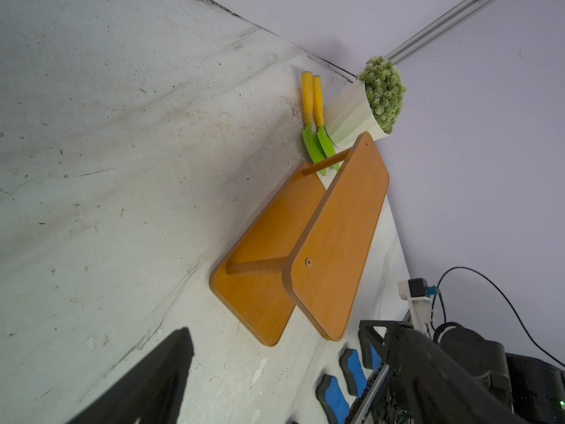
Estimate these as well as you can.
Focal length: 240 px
Q: How far is the orange-brown shelf at x=337, y=239 from me, looking through this camera?
A: Approximately 25.9 cm
Q: Would you say the spot at pixel x=311, y=250 sits under 50 cm away from the camera? Return a boolean.
A: True
Q: Depth estimate for the spot at pixel x=110, y=118, please.
A: Approximately 27.1 cm
Q: which one closer to camera, the spot at pixel x=294, y=325 or the spot at pixel x=32, y=408?
A: The spot at pixel x=32, y=408
Q: Estimate how far the spot at pixel x=110, y=118 lies from the orange-brown shelf at x=337, y=239 in the physical scene.
A: Approximately 27.4 cm
